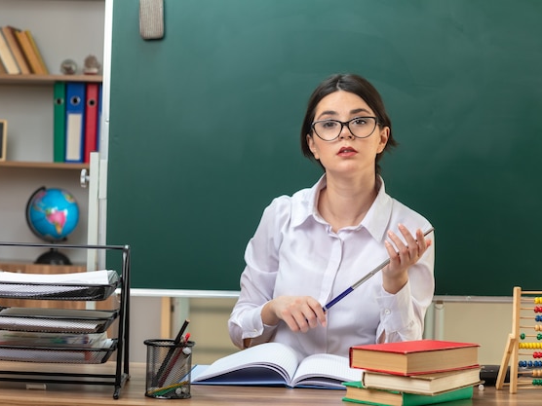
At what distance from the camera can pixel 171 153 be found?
2.61m

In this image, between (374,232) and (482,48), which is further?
(482,48)

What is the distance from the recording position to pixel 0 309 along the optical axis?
5.33ft

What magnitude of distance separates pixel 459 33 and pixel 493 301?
92 cm

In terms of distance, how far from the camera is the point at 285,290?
2.16 meters

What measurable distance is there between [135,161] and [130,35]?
434 millimetres

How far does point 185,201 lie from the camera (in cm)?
261

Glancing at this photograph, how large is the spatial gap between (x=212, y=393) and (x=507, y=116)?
1.58 m

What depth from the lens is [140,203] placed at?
262 cm

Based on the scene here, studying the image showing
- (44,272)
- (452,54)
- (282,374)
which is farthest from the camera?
(44,272)

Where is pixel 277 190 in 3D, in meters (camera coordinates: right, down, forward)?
(0.02, -0.04, 2.60)

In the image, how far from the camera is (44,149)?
4.21 metres

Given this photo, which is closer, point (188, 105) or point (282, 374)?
point (282, 374)

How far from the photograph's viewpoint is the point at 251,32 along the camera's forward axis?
2.59 m

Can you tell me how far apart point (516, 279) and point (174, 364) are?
155 centimetres

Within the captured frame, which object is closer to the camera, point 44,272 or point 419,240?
point 419,240

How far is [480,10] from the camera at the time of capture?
101 inches

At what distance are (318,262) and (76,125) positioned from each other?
2.18 meters

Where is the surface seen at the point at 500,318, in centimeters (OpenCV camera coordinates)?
(92, 46, 302)

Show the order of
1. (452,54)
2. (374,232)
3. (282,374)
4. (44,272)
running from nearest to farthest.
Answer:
(282,374), (374,232), (452,54), (44,272)

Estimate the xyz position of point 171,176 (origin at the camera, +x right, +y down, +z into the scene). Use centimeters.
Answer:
(-35, -9, 261)

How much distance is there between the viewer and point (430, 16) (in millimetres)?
2558

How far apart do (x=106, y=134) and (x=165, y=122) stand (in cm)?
21
